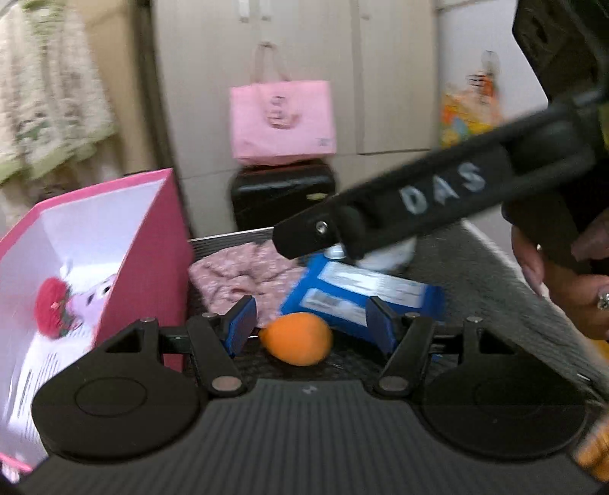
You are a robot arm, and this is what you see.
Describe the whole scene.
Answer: A black gripper is over a dark grey surface holding a round orange object, a blue and white packet and a bunched pinkish cloth. An open pink box with a plush toy inside is on the left, and a person's hand is on the right. Behind are pale cabinets, a pink bag on top of a black case, and some hanging clothes.
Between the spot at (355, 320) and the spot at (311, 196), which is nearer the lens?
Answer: The spot at (355, 320)
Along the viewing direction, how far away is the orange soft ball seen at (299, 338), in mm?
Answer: 183 mm
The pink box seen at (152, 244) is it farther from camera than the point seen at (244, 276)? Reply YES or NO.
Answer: NO
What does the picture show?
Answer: A black gripper with blue-padded fingers reaches towards a round orange object on a dark surface with other items around it.
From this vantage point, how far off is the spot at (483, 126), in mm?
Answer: 632 mm
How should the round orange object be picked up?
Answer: Gently, from both sides.
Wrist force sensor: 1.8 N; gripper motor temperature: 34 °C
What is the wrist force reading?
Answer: The wrist force sensor reads 1.8 N.
